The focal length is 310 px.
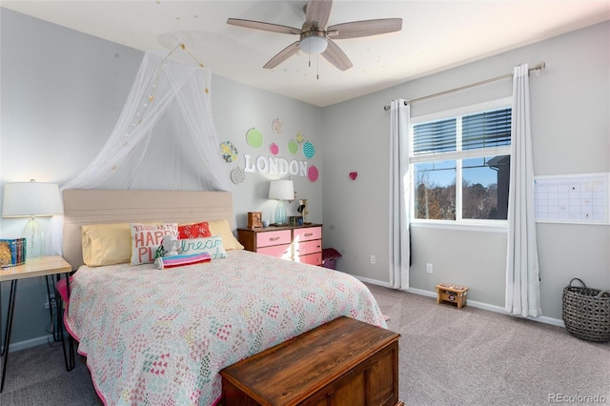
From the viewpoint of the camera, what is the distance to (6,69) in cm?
259

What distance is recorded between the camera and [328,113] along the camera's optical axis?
524cm

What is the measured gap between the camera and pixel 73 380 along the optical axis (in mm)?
2176

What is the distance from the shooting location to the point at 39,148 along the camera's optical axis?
2730 mm

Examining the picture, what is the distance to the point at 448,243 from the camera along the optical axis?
12.7 feet

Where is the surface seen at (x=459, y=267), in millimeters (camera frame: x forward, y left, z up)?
(3768, -1869, -776)

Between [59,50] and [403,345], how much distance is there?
13.2 feet

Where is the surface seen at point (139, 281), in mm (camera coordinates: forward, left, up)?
(2062, 1092, -519)

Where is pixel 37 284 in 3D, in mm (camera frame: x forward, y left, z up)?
(2729, 2336, -712)

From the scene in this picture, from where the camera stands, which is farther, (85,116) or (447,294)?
(447,294)

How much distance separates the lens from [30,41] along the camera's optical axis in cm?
270

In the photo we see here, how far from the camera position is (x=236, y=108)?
4.13 meters

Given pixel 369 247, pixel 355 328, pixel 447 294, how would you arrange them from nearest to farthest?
pixel 355 328, pixel 447 294, pixel 369 247

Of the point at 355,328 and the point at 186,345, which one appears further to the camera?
the point at 355,328

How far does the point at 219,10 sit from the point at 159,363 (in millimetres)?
2607

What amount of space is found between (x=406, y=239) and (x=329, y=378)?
2.97 metres

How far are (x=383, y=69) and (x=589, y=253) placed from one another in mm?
2831

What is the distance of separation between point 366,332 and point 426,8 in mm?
2555

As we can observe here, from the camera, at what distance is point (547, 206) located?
311 cm

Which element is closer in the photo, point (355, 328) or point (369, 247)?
point (355, 328)

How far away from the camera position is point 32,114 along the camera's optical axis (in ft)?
8.87

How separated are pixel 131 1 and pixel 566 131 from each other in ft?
13.3

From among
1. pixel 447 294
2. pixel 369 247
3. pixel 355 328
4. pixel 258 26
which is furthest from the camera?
pixel 369 247
